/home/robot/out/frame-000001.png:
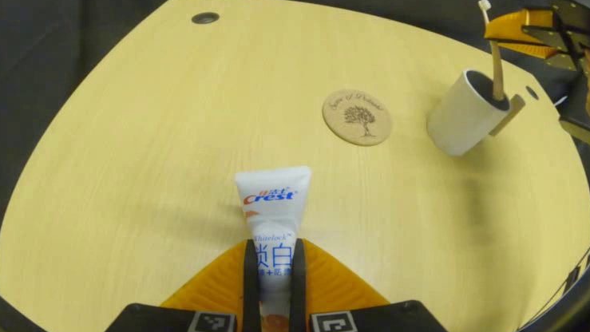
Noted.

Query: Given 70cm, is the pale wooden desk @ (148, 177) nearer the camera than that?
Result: yep
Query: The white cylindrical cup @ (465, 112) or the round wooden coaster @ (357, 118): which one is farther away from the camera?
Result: the round wooden coaster
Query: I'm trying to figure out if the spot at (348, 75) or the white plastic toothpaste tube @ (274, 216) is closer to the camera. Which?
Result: the white plastic toothpaste tube @ (274, 216)
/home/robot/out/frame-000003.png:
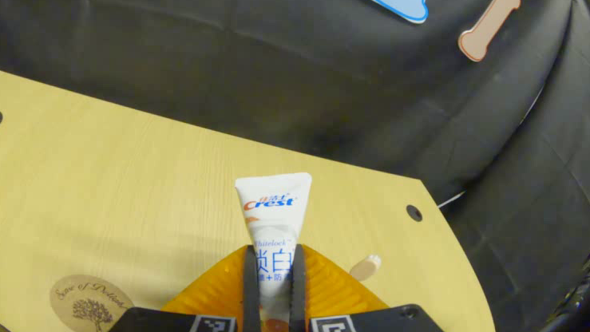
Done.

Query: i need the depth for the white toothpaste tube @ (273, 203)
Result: 14.4cm
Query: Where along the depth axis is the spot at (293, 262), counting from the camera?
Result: 12.5cm
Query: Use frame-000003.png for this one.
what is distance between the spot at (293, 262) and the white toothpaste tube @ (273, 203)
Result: 4.0cm
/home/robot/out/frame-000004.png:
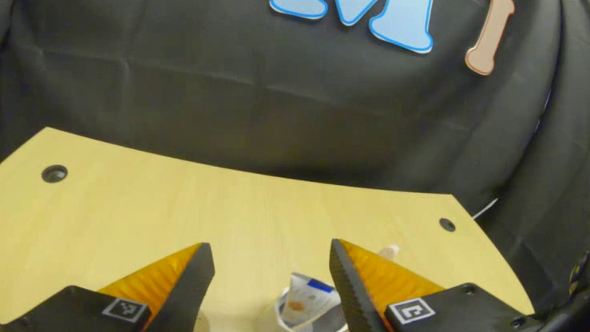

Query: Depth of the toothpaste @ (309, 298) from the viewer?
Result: 20.5cm
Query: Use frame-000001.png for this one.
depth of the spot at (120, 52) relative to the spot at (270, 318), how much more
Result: 27.3cm
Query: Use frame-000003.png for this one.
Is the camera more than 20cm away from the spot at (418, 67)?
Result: yep
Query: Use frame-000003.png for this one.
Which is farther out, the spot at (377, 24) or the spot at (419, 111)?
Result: the spot at (419, 111)
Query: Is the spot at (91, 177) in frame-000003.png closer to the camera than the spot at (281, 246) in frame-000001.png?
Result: nope
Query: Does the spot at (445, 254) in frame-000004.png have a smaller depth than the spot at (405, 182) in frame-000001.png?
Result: nope
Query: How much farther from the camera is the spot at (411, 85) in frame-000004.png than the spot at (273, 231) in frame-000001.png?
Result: 49.1cm
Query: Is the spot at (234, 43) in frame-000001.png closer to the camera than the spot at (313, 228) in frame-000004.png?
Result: yep
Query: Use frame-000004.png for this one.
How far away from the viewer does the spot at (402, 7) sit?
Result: 50.7cm
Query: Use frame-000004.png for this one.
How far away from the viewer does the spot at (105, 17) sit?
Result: 43.4cm
